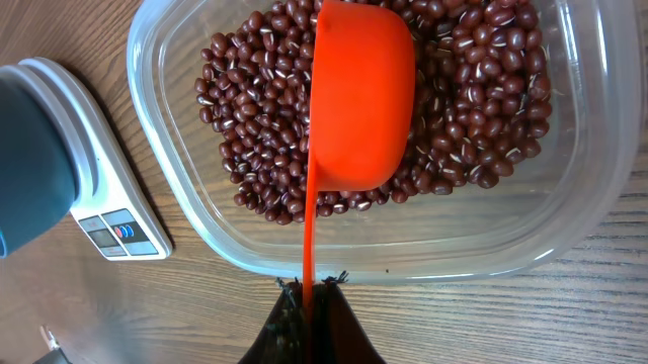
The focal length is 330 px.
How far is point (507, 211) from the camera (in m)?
0.149
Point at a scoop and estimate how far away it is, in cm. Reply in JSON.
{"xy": [362, 62], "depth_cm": 9.7}
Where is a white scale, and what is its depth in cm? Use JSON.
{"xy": [111, 211], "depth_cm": 32.6}
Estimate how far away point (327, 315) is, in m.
0.072
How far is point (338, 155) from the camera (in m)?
0.100
